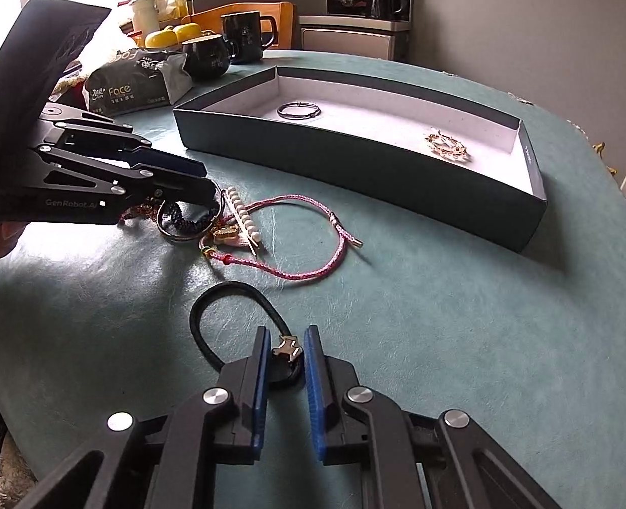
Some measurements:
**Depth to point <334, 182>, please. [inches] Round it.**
It's about 8 in away.

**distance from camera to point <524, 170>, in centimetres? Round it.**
That's 20 cm.

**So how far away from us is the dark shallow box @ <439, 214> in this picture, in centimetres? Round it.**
19 cm or so.

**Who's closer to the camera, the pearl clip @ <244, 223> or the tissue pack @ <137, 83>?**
The closer one is the pearl clip.

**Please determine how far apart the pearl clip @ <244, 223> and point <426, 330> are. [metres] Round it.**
The distance is about 0.11 m.

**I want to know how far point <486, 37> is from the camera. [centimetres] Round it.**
About 97 cm from the camera.

